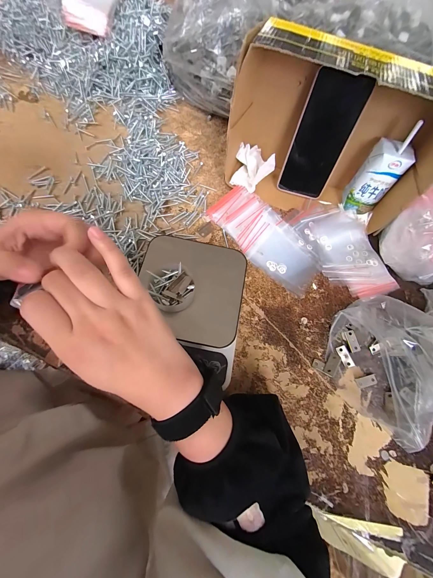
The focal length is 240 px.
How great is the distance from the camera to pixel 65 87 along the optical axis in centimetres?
44.9

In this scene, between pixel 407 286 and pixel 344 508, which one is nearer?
pixel 344 508

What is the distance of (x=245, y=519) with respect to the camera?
19.4cm

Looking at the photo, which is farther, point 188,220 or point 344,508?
point 188,220

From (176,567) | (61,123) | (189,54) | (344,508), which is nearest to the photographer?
(176,567)

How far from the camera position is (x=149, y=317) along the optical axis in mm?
181

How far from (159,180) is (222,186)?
109 millimetres

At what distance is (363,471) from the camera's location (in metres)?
0.282

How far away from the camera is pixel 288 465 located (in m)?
0.202

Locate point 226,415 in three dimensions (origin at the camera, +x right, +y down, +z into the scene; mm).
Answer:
(9, 112, 207)

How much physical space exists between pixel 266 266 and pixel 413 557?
1.222 ft

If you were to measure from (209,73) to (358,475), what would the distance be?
598 millimetres

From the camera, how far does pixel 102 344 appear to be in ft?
0.520

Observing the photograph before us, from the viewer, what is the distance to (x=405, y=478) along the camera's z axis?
0.283 meters

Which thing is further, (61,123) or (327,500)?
(61,123)

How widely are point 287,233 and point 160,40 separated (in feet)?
1.506

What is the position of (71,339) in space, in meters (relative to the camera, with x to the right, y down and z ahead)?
(-0.093, 0.033, 0.152)

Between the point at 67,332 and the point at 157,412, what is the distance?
93mm

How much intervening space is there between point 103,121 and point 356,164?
0.465 m

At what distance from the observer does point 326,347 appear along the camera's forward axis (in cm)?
33.3

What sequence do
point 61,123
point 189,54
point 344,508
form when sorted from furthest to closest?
point 61,123 → point 189,54 → point 344,508

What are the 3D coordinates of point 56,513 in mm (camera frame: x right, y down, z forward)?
(-116, 163, 170)

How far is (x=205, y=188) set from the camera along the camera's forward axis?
16.27 inches
